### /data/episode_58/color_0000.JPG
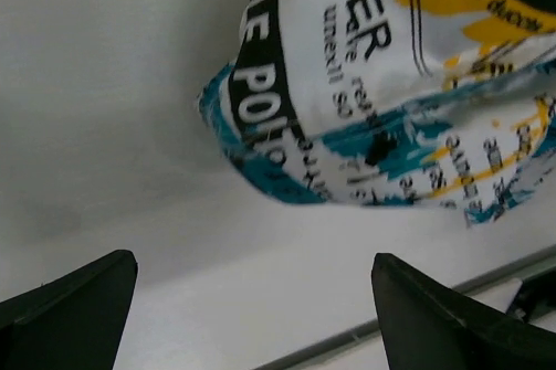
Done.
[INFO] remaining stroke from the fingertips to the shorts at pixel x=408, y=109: 0.023 metres
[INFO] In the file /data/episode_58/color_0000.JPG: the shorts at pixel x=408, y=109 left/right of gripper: right
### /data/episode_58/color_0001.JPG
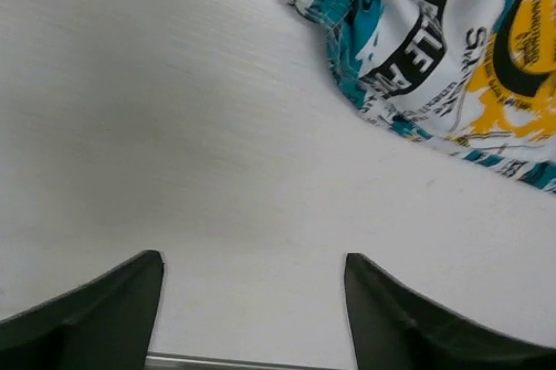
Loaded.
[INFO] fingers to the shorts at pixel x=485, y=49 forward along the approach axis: 0.100 metres
